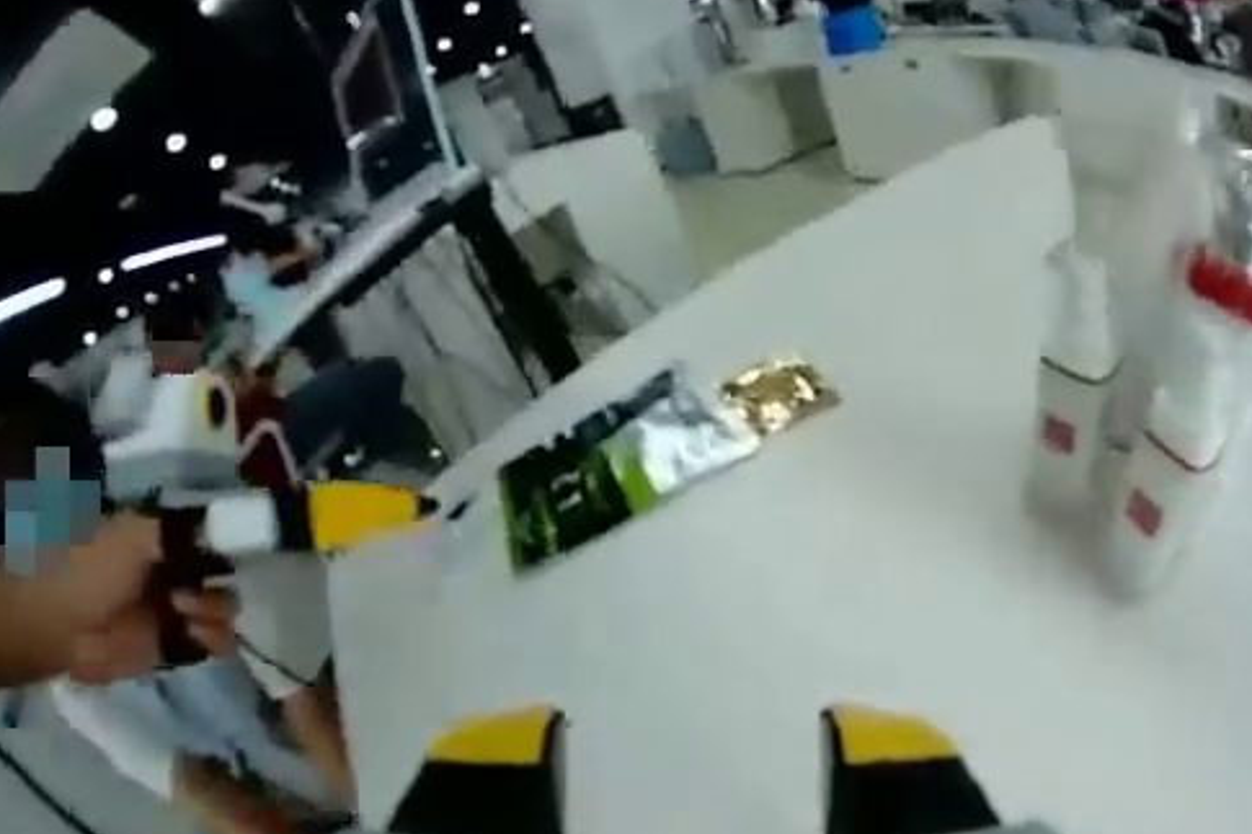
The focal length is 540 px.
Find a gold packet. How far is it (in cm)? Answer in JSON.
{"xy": [783, 391], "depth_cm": 33.2}
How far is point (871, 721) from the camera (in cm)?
9.7
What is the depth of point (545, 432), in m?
0.396
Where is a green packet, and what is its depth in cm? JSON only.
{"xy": [656, 440], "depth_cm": 34.1}
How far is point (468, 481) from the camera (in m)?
0.389
